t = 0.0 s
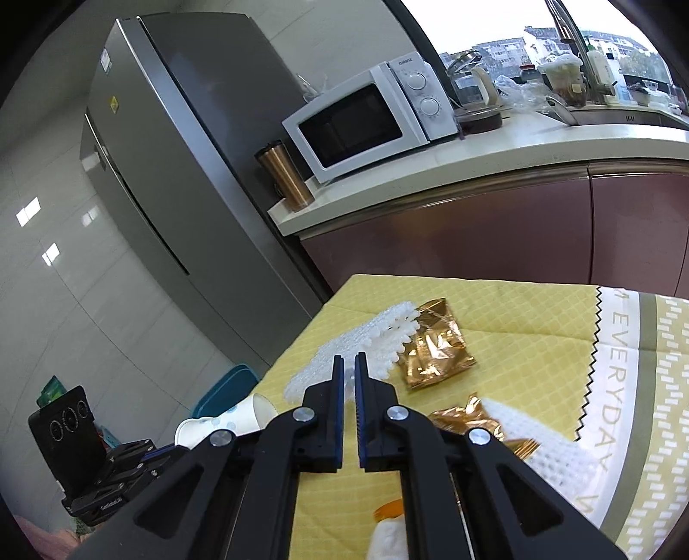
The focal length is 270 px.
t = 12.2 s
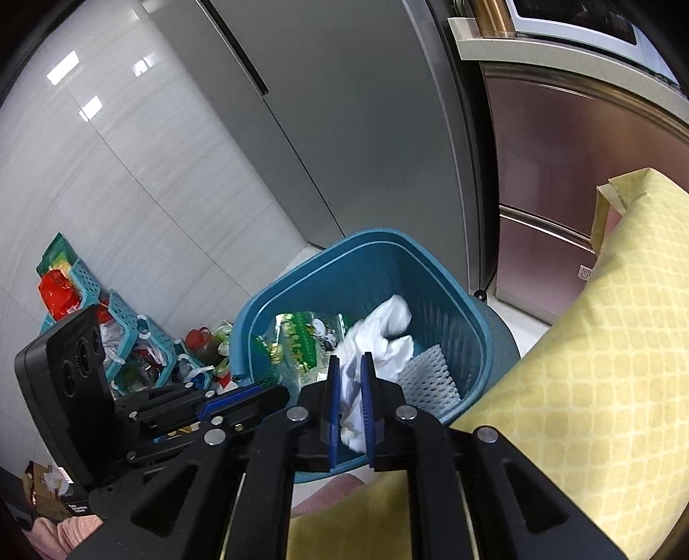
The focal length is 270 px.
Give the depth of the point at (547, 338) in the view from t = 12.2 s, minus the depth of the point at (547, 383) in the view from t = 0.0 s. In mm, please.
-62 millimeters
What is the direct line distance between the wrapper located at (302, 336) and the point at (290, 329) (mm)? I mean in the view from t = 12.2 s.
9 millimeters
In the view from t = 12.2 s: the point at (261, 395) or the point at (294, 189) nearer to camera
the point at (261, 395)
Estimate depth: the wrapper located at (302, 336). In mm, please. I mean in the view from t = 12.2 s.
168 millimeters
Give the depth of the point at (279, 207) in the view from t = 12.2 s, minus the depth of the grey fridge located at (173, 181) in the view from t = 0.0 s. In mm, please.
642 millimeters
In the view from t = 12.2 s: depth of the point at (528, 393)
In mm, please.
83 millimeters
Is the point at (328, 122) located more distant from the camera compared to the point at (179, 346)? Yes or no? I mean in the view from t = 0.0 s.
no
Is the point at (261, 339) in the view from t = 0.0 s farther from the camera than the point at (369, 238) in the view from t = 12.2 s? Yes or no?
yes
